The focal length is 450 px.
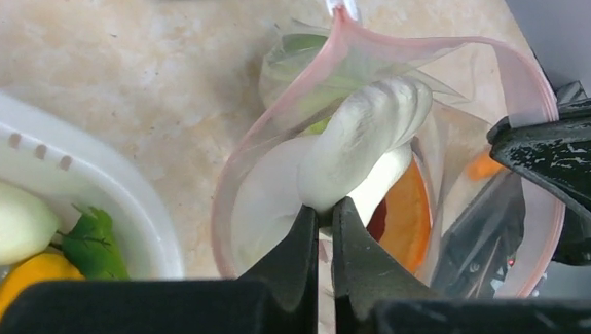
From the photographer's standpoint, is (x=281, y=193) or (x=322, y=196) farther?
(x=281, y=193)

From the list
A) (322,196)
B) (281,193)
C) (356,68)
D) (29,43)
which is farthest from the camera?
(29,43)

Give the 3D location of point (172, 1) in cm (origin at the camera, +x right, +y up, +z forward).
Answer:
(-11.2, 15.2, 40.9)

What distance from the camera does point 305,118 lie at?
195 millimetres

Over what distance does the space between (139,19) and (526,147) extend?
0.349m

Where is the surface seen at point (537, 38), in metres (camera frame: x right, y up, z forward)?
(0.401, 0.213, 0.696)

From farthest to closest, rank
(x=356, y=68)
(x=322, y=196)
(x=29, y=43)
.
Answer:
(x=29, y=43) → (x=356, y=68) → (x=322, y=196)

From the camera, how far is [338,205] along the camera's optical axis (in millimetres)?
137

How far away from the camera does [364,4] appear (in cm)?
51.1

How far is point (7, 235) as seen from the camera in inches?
11.37

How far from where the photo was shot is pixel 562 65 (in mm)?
691

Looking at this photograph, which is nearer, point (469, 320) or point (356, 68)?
point (469, 320)

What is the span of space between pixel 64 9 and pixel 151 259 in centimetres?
24.7

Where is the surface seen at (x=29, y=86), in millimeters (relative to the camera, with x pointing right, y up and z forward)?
(-203, 62, 352)

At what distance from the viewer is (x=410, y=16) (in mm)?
543

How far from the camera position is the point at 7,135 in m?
0.216

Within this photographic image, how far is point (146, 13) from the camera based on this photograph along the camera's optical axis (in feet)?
1.306

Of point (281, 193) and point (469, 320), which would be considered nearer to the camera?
point (469, 320)

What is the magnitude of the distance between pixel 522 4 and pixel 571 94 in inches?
6.54

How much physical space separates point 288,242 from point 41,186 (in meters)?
0.245

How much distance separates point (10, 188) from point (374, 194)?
25.3 cm

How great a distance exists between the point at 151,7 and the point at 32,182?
0.625 feet

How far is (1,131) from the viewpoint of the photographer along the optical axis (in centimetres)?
21.4
